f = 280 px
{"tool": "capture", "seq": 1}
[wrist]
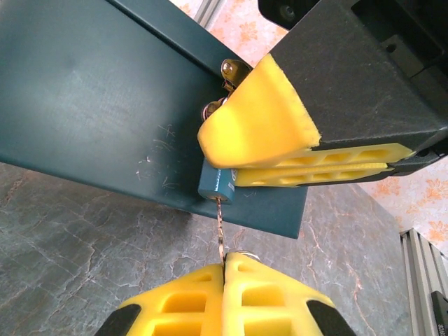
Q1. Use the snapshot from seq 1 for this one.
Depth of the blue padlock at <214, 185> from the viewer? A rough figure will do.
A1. 100 mm

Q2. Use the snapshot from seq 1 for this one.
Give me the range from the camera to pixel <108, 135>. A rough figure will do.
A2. 95 mm

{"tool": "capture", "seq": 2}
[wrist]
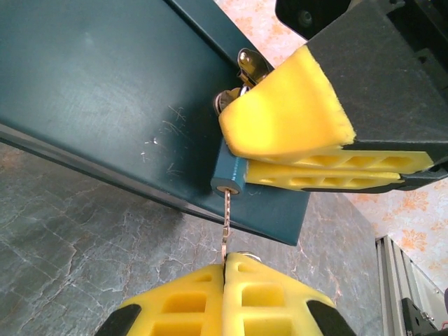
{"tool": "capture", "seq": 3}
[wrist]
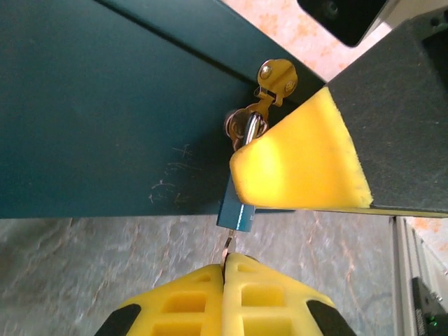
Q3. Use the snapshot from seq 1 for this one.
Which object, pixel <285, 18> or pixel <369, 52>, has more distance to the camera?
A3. pixel <285, 18>

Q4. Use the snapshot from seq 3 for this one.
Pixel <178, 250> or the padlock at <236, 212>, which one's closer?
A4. the padlock at <236, 212>

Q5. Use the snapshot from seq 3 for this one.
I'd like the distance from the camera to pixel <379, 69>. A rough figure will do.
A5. 77 mm

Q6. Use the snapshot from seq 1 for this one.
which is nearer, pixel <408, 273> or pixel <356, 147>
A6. pixel <356, 147>

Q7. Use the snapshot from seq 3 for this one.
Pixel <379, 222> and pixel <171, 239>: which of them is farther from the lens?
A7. pixel <379, 222>

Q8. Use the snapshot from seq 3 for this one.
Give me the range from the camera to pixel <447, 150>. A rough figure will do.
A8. 71 mm

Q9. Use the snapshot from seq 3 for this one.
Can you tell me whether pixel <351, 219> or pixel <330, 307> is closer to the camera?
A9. pixel <330, 307>

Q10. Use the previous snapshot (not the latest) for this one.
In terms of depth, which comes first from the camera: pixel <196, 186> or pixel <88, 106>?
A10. pixel <88, 106>

